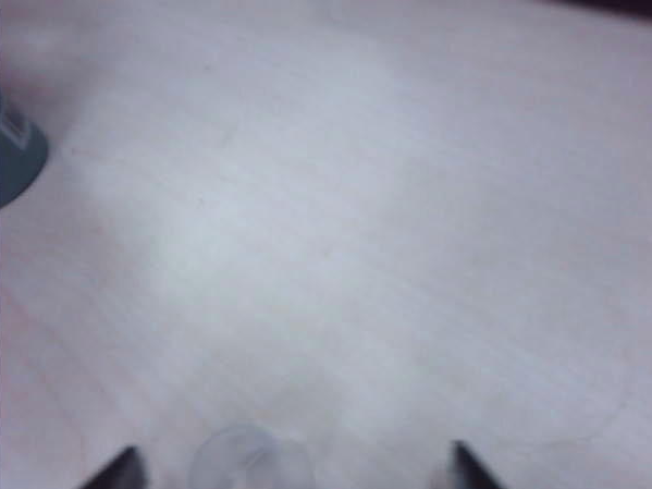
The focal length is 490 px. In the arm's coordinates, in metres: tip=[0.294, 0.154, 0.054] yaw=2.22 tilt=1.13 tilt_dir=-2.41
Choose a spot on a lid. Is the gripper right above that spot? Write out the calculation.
Lid: at (251, 484)
Spot straight below the gripper: (333, 479)
Error right in the image ≈ -0.021 m
Error up in the image ≈ -0.001 m
Image right, in the arm's axes = (cos(yaw), sin(yaw)) = (cos(2.22), sin(2.22)) = (-0.605, 0.797)
Image up, in the arm's axes = (-sin(yaw), cos(yaw)) = (-0.797, -0.605)
Move = error right × image right + error up × image up = -0.021 × (-0.605, 0.797) + (-0.001) × (-0.797, -0.605) = (0.014, -0.016) m
New position = tip + move = (0.294, 0.154) + (0.014, -0.016) = (0.308, 0.138) m
Distance to move = √(0.014² + (-0.016)²) = 0.021 m
Lined up (within 0.02 m)? 0.021 ≥ 0.02, so no
